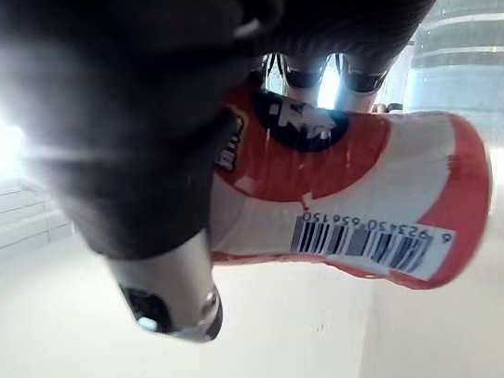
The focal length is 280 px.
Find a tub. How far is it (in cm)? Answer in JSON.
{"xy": [360, 203], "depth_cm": 8.8}
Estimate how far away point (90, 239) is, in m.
0.068
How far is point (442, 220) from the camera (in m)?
0.086
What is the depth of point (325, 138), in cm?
9.0
